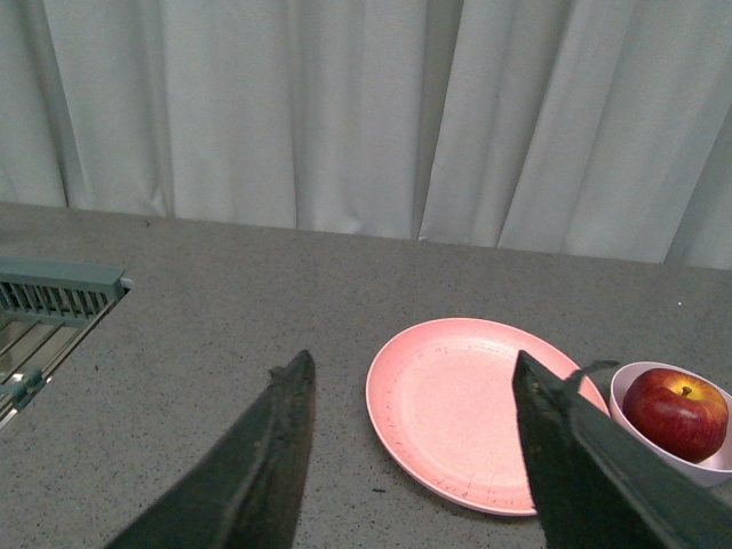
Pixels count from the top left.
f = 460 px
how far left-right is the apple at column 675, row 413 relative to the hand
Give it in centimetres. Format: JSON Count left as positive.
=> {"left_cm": -25.1}
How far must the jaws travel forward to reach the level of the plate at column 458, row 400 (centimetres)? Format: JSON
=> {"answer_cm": 25.6}
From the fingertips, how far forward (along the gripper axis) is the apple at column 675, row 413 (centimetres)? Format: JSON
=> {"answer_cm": 19.4}
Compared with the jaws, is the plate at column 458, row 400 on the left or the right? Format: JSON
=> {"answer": "right"}
